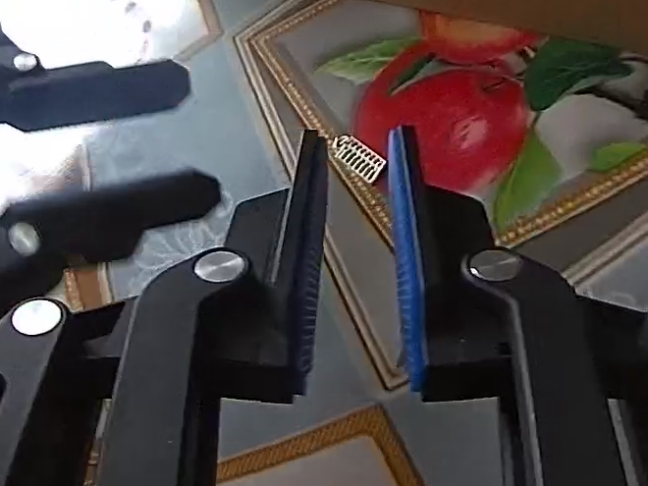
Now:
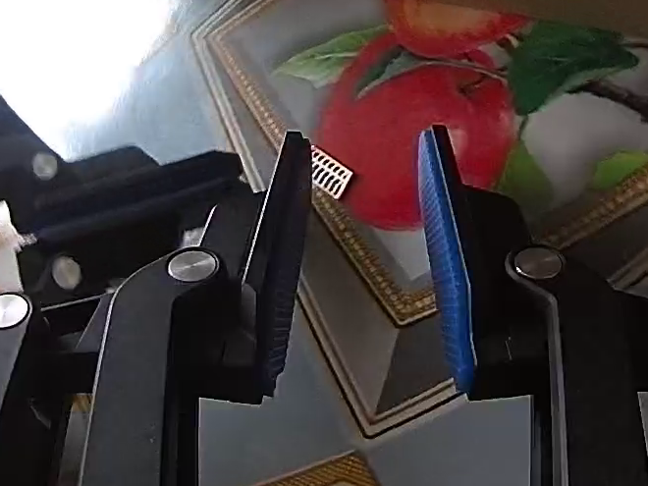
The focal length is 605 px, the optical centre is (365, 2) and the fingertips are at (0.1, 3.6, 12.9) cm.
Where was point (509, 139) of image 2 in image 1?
[523, 129]
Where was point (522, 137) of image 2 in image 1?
[535, 128]
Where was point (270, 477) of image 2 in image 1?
[286, 435]
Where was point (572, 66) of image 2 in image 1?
[578, 73]
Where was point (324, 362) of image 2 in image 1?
[349, 320]
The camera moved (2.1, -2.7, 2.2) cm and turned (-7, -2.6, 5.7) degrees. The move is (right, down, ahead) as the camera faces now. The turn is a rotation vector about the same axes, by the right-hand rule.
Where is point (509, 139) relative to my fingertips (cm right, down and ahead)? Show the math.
Same point in image 1: (523, 129)
Lens distortion: small
With the camera's turn undone = (523, 129) rotated by (7, 2.6, -5.7) degrees = (558, 37)
Shift in y = 37 - 139 = -102 px
Pixels from centre = 37 - 2 = 35 px
Depth = (focal length * move down - pixels from centre * move ahead) / shift = (605 * (-2.7) - 35 * 2.2) / (-102) = (-1633.5 - 77) / (-102) = -1710.5 / (-102) = 16.8 cm
Right of the camera: about 4.2 cm
Down from the camera: about 4.0 cm
From the fingertips = (right, down, depth) - fingertips = (4.2, 4.0, 16.8) - (0.1, 3.6, 12.9) = (4.1, 0.4, 3.9) cm
Between the fingers? no
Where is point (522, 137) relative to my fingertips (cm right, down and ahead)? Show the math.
Same point in image 1: (535, 128)
Lens distortion: small
With the camera's turn undone = (535, 128) rotated by (7, 2.6, -5.7) degrees = (570, 35)
Shift in y = 35 - 137 = -102 px
Pixels from centre = 35 - 2 = 33 px
Depth = (focal length * move down - pixels from centre * move ahead) / shift = (605 * (-2.7) - 33 * 2.2) / (-102) = (-1633.5 - 72.6) / (-102) = -1706.1 / (-102) = 16.7 cm
Right of the camera: about 4.5 cm
Down from the camera: about 3.9 cm
From the fingertips = (right, down, depth) - fingertips = (4.5, 3.9, 16.7) - (0.1, 3.6, 12.9) = (4.4, 0.3, 3.8) cm
Between the fingers? no
